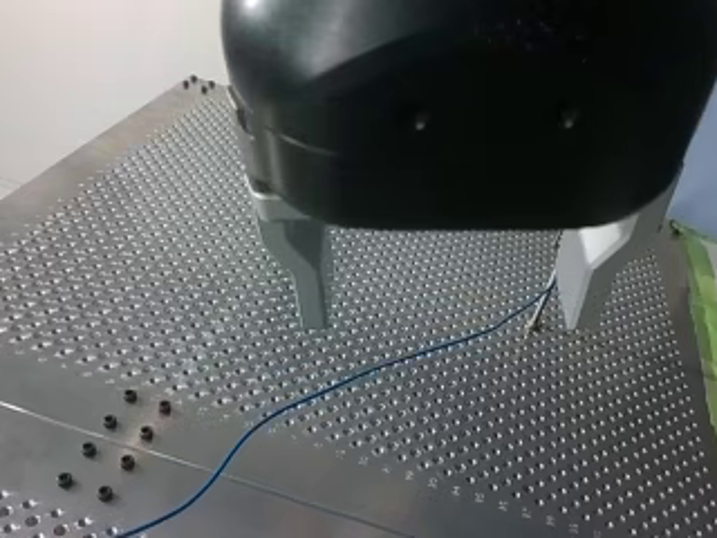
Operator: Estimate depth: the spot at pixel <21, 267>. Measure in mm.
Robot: Roughly 669 millimetres
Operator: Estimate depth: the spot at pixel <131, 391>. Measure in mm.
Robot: Roughly 569 millimetres
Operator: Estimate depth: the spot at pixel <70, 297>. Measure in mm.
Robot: Roughly 651 millimetres
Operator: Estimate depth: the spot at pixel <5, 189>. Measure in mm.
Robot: Roughly 1990 millimetres
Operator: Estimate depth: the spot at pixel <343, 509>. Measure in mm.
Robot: Roughly 514 millimetres
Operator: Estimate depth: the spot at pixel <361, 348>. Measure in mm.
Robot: Roughly 670 millimetres
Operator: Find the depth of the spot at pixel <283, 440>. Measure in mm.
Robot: Roughly 557 millimetres
